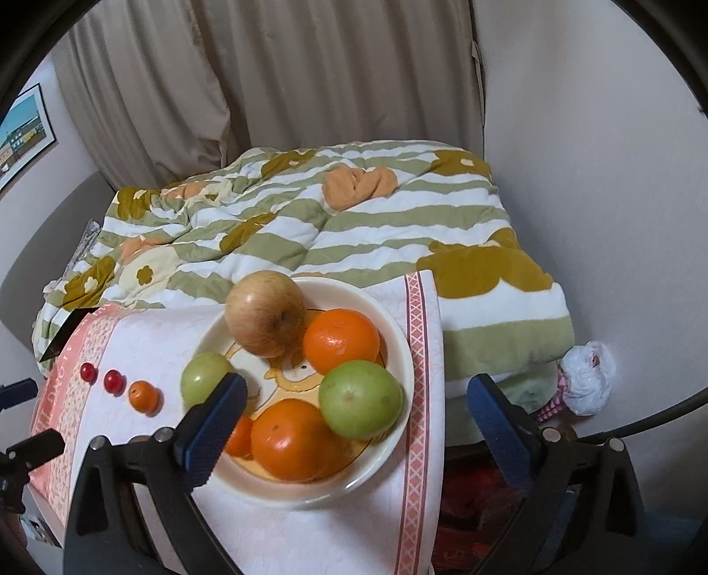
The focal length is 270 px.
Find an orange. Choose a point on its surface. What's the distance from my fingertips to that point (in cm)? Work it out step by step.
Where the fingertips would meet: at (357, 377), depth ~ 12.9 cm
Orange: at (340, 336), depth ~ 19.3 cm
Ahead = object depth - fingertip depth = 19.3 - 12.9 = 6.4 cm
Right of the fingertips ~ -1.1 cm
Down from the fingertips ~ -1.2 cm
Straight-line distance = sqrt(ahead**2 + right**2 + down**2) = sqrt(6.4**2 + (-1.1)**2 + (-1.2)**2) = 6.6 cm
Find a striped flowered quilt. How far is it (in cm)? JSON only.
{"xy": [175, 246], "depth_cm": 70.1}
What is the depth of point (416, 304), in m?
0.263
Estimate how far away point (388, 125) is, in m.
1.067
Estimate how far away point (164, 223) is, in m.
0.825
